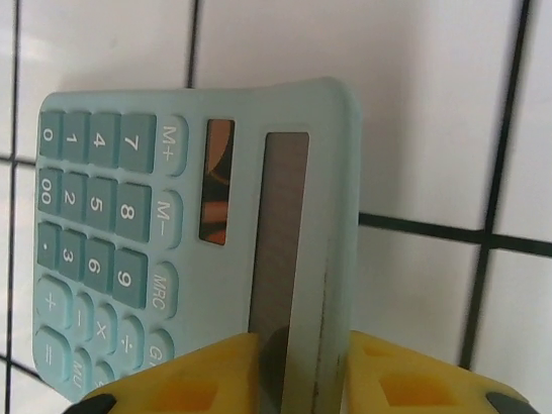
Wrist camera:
(1) Tell me the distance from the viewpoint to the point at [515, 369].
A: 5.6 cm
B: 9.9 cm
Solution: B
(2) Tell me the distance from the viewpoint to the point at [142, 94].
A: 5.2 cm
B: 3.4 cm
C: 8.0 cm
D: 12.3 cm
Solution: D
(3) Tell me the distance from the viewpoint to the point at [389, 7].
A: 10.8 cm
B: 19.0 cm
Solution: A
(4) Tell me the distance from the viewpoint to the point at [243, 332].
A: 6.7 cm
B: 9.7 cm
C: 4.7 cm
Solution: B
